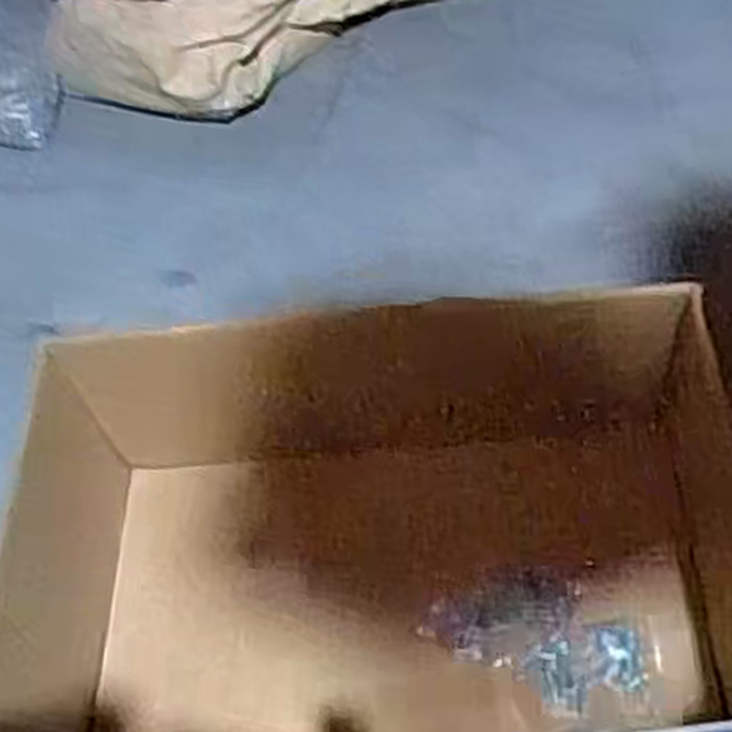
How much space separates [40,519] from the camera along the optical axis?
0.882 meters

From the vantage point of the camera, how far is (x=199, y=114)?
4.212 ft

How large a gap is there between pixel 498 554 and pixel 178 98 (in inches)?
26.01

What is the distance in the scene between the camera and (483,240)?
4.191 feet

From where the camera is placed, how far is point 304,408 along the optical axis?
3.018 ft

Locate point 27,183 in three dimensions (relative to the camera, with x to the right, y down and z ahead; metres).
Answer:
(-0.405, -0.219, 1.292)

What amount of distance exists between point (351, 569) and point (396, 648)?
7.5 cm

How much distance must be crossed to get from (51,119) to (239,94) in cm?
23.0

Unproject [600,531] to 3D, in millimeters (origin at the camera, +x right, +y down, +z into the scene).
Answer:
(201, 141, 929)

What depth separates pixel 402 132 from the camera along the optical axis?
133.2cm

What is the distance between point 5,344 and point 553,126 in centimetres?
71.3

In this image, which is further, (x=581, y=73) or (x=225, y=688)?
(x=581, y=73)

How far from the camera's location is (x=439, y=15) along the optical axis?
54.62 inches

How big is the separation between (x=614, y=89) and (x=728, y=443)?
2.019 feet

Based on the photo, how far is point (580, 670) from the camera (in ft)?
2.916

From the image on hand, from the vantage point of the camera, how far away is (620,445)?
2.979 feet

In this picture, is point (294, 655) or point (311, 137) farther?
point (311, 137)

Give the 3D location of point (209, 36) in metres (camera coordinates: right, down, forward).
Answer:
(-0.183, -0.385, 1.250)

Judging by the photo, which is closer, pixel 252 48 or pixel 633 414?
pixel 633 414

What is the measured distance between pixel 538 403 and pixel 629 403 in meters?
0.074

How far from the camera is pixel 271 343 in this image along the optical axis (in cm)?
89.3
